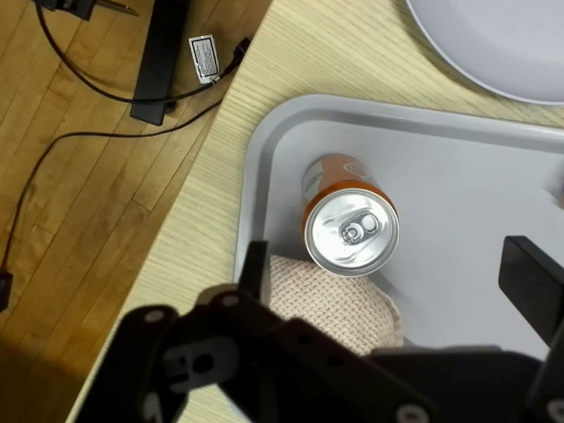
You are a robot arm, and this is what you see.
**Question:** Give an estimate of the distance between the spot at pixel 428,253 and the spot at pixel 94,264. In centimetres, please. No need to be exact. Reply in plain English.
**Answer:** The direct distance between the spot at pixel 428,253 and the spot at pixel 94,264 works out to 105 cm.

**Question:** Looking at this photo, what's the depth of the orange can? In centimetres, please. No need to be exact. Reply in plain English.
**Answer:** The estimated depth of the orange can from the camera is 24 cm.

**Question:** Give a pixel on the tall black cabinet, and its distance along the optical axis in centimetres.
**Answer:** I can't find the tall black cabinet in this picture.

